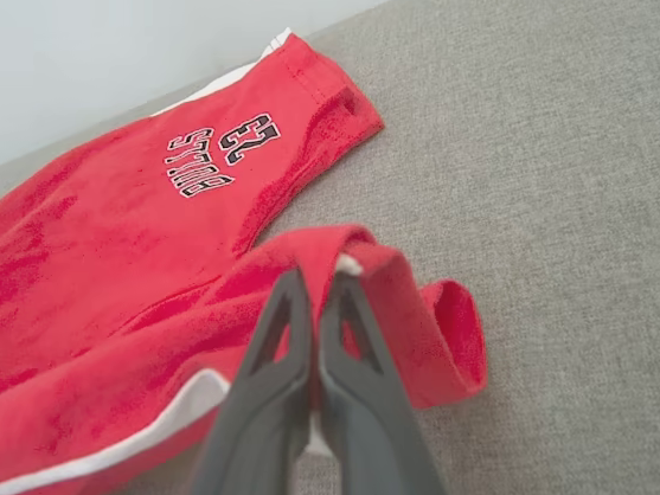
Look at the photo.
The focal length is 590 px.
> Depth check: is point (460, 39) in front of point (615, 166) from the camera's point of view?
no
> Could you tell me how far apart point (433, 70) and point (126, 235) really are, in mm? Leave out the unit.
172
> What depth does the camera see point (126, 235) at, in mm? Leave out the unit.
289
